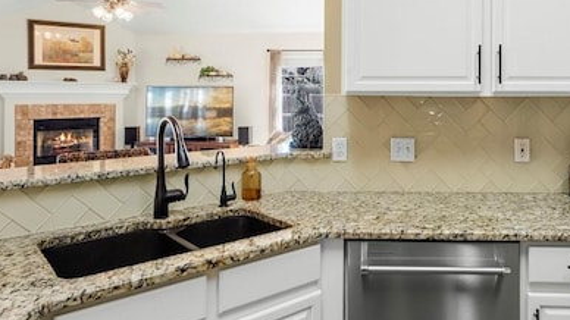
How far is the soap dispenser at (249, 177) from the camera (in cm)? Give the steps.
Edges: (251, 158), (251, 201)
Actual size ≈ 18.9 cm
Size in the image = 201 - 158 = 43 px
Focal length ≈ 500 px
Depth = focal length · actual size / size in the image = 500 · 18.9 / 43 = 219.8 cm
